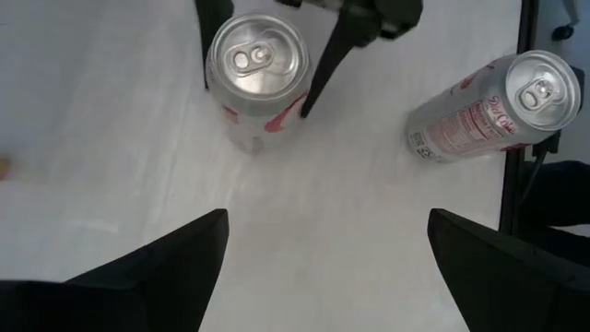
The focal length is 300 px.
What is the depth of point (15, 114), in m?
0.260
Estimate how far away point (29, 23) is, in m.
0.270
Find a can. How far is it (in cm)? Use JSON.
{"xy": [513, 102], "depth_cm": 19.2}
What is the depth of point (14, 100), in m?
0.261
